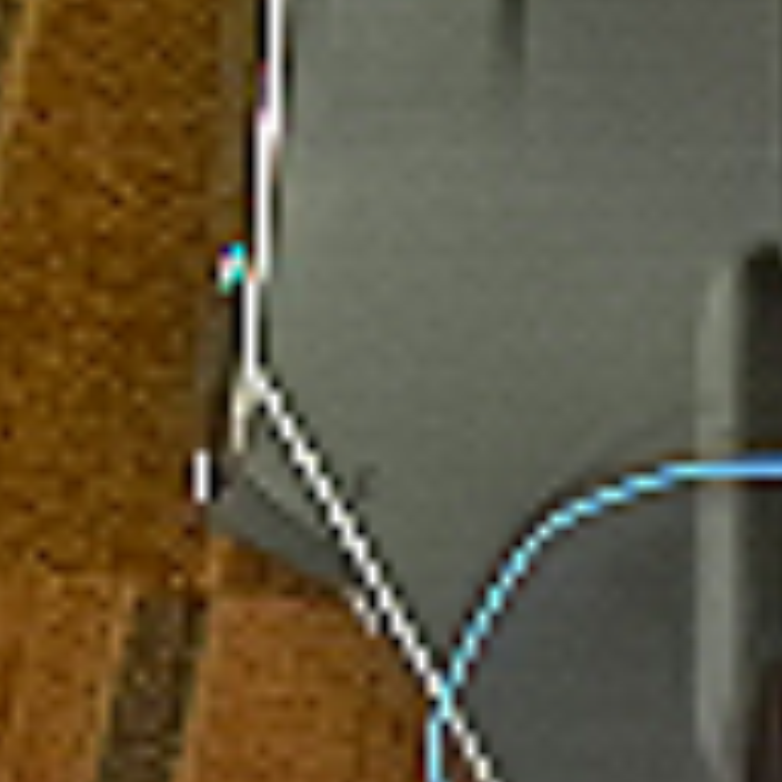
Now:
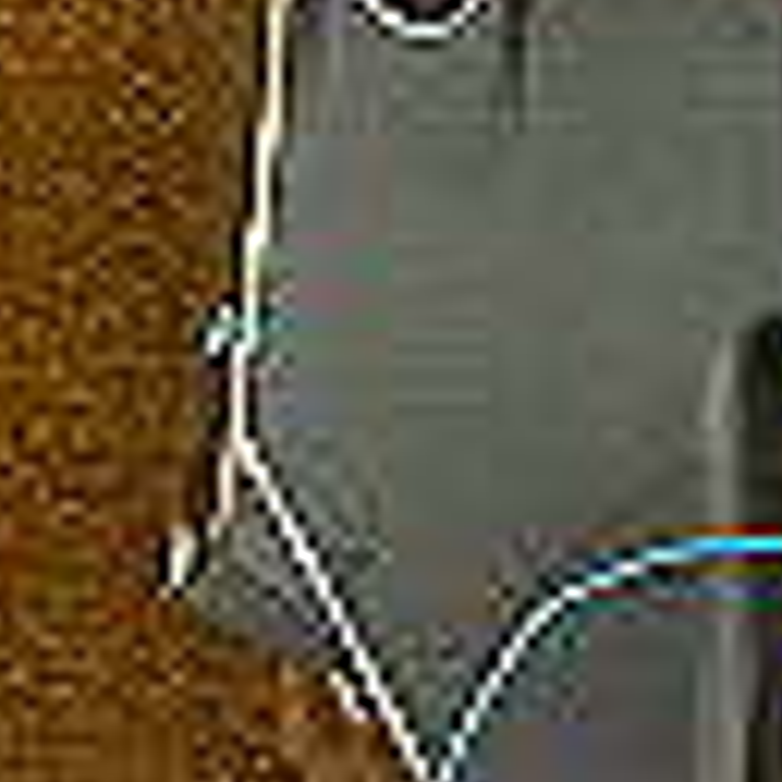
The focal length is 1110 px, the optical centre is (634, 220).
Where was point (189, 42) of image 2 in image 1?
out of view
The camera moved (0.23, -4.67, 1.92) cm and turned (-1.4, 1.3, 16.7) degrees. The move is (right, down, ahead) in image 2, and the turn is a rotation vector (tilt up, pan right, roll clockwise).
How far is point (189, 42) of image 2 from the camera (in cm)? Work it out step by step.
In image 1: out of view, so can't triangulate
Depth ≈ 69.5 cm
